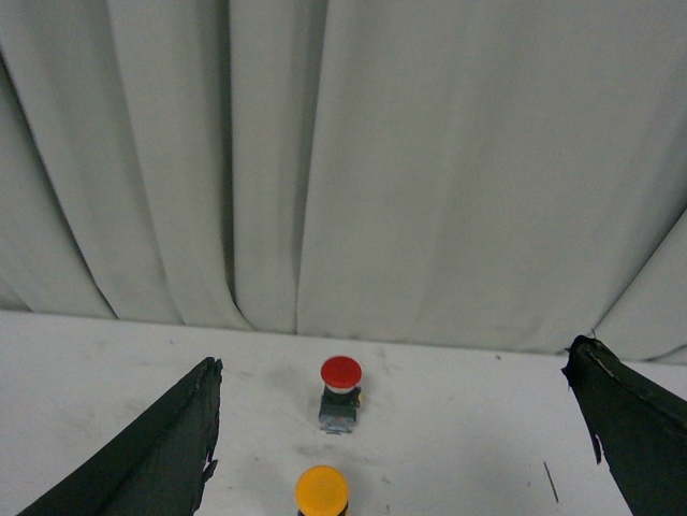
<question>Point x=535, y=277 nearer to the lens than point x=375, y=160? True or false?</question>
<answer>false</answer>
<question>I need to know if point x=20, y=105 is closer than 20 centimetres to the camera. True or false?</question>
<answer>false</answer>
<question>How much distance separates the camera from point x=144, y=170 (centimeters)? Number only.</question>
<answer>37.6</answer>
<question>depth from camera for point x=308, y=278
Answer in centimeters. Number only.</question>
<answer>45.4</answer>
